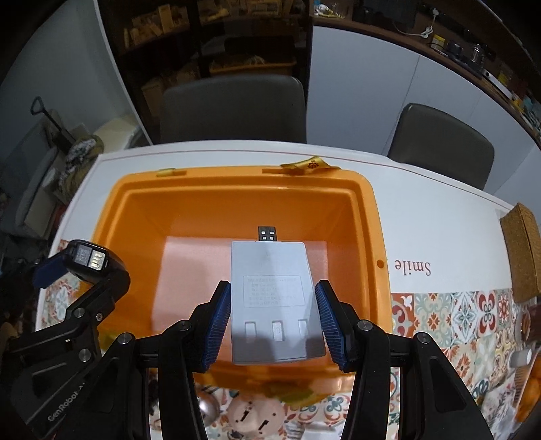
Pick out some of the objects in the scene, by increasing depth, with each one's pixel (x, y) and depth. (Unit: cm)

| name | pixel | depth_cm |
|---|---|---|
| round metal object | [124, 338] | 5.9 |
| round metal object | [423, 337] | 6.1 |
| round metal object | [366, 325] | 7.4 |
| orange plastic bin | [173, 231] | 29.4 |
| dark gray chair | [267, 107] | 42.0 |
| white cabinet | [359, 85] | 57.3 |

